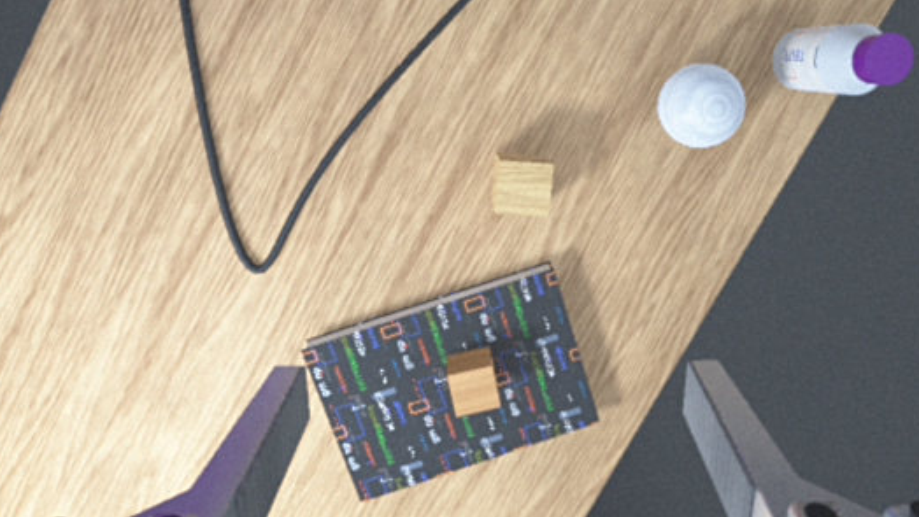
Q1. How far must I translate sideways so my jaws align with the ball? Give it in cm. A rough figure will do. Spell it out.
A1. right thirteen centimetres

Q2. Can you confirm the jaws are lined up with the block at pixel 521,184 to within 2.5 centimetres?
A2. no

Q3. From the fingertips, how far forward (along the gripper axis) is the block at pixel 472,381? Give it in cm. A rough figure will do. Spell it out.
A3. twenty-six centimetres

